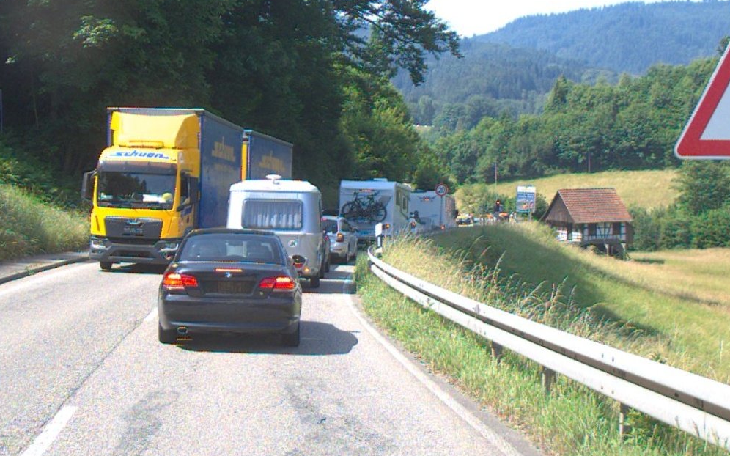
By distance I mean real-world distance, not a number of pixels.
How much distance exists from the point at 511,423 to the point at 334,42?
61.3 m

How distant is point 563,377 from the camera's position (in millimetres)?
10745

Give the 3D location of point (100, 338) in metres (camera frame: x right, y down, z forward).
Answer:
(-3.27, 1.30, 14.48)

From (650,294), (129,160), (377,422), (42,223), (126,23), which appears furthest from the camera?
(650,294)

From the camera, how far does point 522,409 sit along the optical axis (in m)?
9.45

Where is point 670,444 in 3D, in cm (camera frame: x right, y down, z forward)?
(177, 120, 711)

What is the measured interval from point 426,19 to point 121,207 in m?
51.8

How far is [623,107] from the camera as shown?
18.9 ft

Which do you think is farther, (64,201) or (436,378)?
(64,201)

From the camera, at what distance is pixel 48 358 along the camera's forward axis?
12373mm

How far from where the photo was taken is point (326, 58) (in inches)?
2789

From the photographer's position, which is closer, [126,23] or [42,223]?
[42,223]

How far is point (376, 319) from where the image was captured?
18.4 metres

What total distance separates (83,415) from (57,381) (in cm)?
186

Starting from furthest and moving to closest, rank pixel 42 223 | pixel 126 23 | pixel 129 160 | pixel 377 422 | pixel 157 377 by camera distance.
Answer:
1. pixel 126 23
2. pixel 42 223
3. pixel 129 160
4. pixel 157 377
5. pixel 377 422

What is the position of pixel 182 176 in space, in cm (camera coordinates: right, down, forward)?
(-455, -122, 2930)

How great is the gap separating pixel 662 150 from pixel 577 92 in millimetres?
507

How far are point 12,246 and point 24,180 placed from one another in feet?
33.0

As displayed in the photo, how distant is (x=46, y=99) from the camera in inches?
1780

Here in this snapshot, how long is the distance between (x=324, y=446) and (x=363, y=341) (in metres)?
7.18

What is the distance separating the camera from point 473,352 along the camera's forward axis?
1203 centimetres

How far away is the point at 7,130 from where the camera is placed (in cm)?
4465

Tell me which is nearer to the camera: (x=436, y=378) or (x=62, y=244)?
(x=436, y=378)
